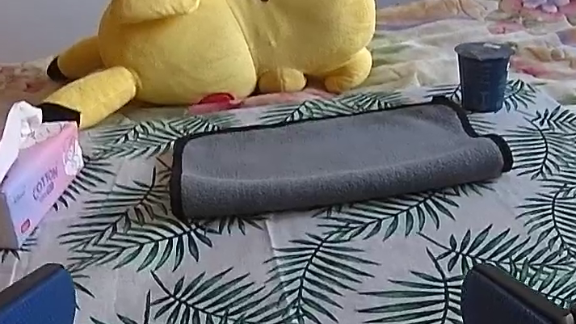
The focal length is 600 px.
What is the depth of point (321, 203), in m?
0.467
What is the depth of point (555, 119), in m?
0.583
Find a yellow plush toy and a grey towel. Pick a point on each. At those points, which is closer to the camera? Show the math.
Yellow plush toy: at (233, 35), depth: about 75.1 cm
Grey towel: at (336, 164), depth: about 50.3 cm
Comparison: 50.3 < 75.1
Closer to the camera: grey towel
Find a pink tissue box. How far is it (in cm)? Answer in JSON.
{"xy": [8, 192], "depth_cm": 42.5}
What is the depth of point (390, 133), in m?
0.563
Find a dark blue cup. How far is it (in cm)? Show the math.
Location: (483, 74)
Edge pixels: (484, 43), (484, 112)
Apparent size = 112 - 43 = 69 px
Physical size: about 7.4 cm
Distance from the camera = focal length * physical size / apparent size = 600 * 7.4 / 69 = 64.3 cm
